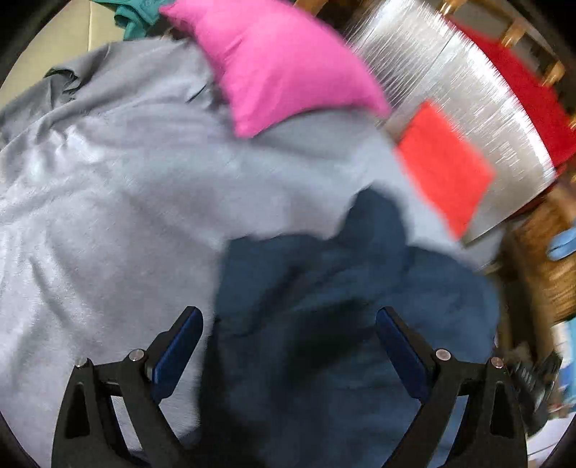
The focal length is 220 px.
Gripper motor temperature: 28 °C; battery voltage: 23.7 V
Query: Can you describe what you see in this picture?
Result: My two black gripper fingers are over a bunched-up dark navy cloth lying on a large grey cloth, with pink, red and shiny silver things farther back.
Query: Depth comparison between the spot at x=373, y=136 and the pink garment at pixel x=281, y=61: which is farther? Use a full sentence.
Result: Comparing the spot at x=373, y=136 with the pink garment at pixel x=281, y=61, the object at greater depth is the spot at x=373, y=136.
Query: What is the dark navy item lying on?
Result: It is lying on a grey cloth.
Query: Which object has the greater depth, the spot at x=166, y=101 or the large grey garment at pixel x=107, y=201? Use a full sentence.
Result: Seen from the camera, of the spot at x=166, y=101 and the large grey garment at pixel x=107, y=201 the further one is the spot at x=166, y=101.
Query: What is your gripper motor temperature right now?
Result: My gripper motor temperature is 28 °C.
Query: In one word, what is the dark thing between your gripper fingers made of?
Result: Fabric
